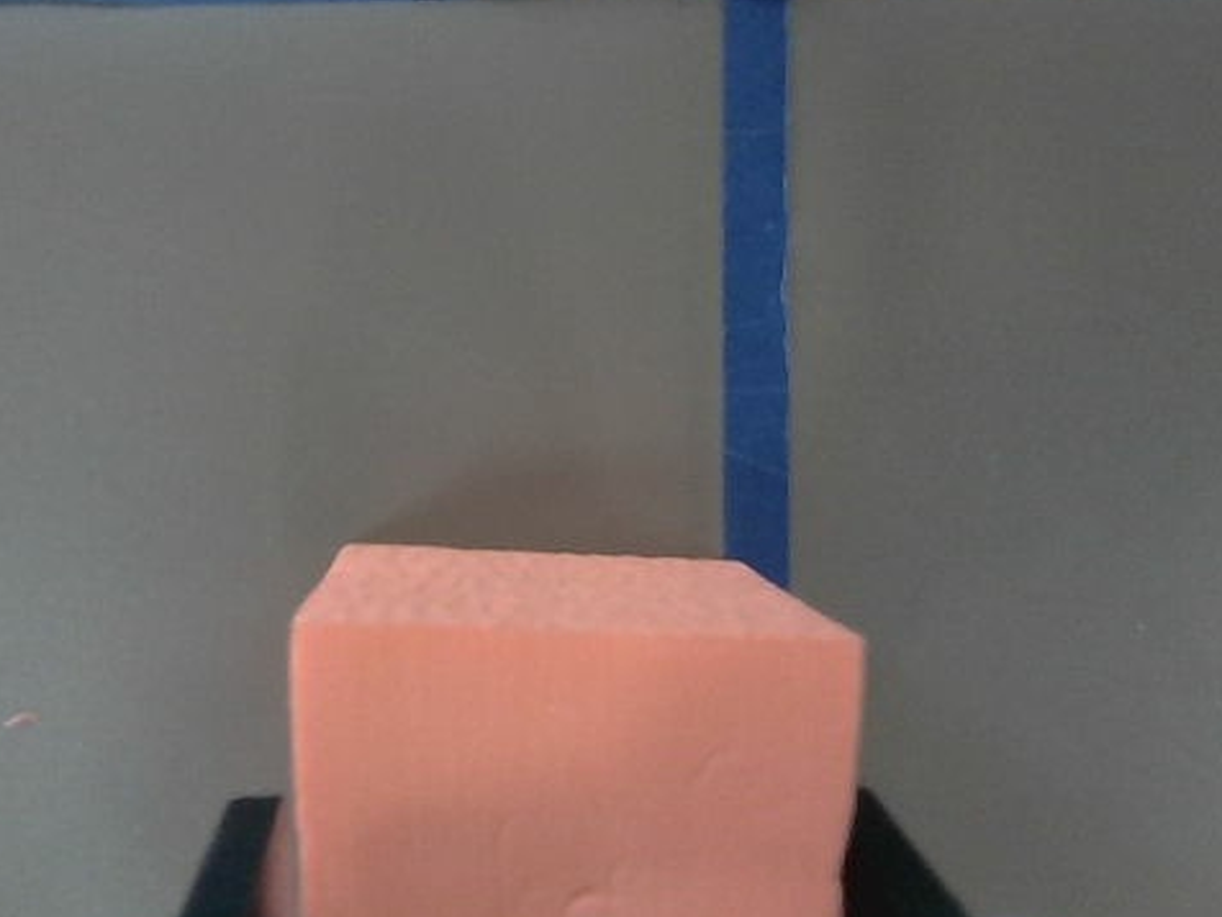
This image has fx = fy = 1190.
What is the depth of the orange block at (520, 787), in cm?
11.8
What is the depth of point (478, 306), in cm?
17.8
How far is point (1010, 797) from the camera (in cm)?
18.1
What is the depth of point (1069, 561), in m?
0.180
